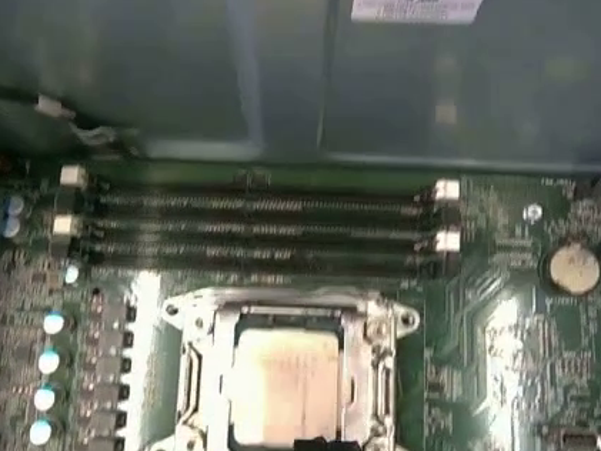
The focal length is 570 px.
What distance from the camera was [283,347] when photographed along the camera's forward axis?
0.22 meters

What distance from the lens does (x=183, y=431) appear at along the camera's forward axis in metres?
0.21

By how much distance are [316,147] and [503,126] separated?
71mm

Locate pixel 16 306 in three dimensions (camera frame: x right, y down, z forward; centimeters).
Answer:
(-11.7, 3.3, 22.9)

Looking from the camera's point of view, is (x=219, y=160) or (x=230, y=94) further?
(x=219, y=160)

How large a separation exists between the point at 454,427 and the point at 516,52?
141mm

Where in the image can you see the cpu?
[286, 386]

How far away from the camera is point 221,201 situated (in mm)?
238

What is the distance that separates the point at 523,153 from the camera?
22.8cm

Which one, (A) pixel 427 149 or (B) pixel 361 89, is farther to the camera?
(A) pixel 427 149

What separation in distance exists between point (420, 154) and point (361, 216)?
0.04 meters

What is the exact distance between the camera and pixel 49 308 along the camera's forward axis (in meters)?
0.23

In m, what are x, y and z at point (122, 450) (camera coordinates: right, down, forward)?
(-0.070, 0.088, 0.215)

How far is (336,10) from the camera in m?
0.14

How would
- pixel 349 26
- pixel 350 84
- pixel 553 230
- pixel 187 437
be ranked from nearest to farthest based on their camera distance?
pixel 349 26 → pixel 350 84 → pixel 187 437 → pixel 553 230

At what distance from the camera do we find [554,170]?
241 millimetres

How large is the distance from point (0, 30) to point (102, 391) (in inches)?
5.21

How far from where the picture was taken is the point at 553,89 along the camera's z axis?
0.18 m
